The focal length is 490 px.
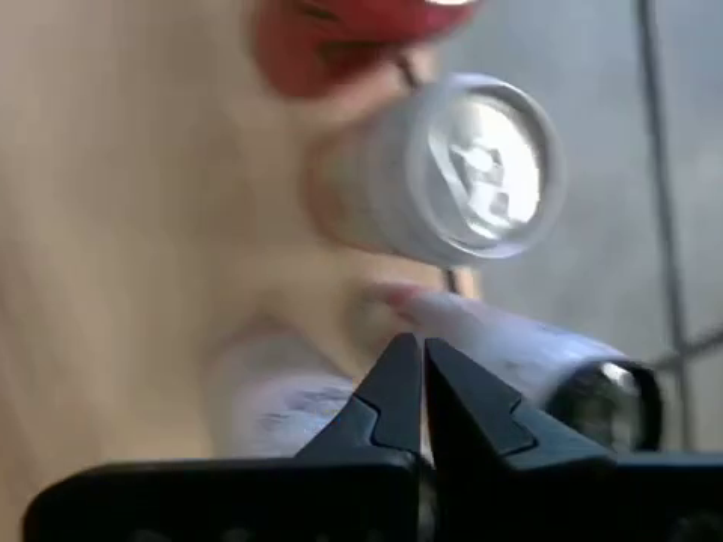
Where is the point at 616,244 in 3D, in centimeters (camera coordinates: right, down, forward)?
(84.0, -8.6, 155.8)

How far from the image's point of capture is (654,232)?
5.305 feet

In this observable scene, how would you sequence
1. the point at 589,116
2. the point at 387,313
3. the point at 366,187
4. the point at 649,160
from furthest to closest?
the point at 649,160
the point at 589,116
the point at 387,313
the point at 366,187

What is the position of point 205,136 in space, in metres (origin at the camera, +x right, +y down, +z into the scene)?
(-0.073, -0.064, 0.234)

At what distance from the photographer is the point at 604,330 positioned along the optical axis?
158.5 cm

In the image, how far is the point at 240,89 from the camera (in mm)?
237

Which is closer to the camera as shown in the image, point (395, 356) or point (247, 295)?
point (395, 356)

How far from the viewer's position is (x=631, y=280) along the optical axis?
160.5cm

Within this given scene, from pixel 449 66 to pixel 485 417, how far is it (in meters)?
1.343

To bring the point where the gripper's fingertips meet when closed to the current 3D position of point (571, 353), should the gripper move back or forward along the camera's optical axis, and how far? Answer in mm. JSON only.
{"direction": "forward", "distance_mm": 29}

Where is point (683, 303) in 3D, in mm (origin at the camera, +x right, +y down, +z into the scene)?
(1181, 119, 1721)

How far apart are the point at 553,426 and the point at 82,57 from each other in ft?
0.779

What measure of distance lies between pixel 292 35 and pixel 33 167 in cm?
12.4

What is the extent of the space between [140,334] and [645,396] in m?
0.211

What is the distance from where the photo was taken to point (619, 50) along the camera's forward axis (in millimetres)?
1459

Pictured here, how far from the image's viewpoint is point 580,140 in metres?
1.449

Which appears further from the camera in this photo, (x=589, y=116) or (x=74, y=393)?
(x=589, y=116)

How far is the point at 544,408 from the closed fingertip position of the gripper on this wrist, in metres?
0.046

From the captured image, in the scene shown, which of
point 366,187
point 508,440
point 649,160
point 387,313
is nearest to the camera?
point 508,440

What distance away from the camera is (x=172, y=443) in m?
0.245

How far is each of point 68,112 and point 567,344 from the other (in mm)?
220

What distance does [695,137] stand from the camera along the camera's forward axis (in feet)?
5.355

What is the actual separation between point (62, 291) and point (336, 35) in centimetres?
16.2

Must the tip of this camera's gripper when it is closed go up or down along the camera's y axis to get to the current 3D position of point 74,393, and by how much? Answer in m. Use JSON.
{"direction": "down", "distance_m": 0.048}

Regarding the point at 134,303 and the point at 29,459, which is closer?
the point at 134,303

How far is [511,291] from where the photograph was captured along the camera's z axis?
1426 mm

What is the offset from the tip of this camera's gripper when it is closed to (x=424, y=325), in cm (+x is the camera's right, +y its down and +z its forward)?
(1.0, 0.4, 9.0)
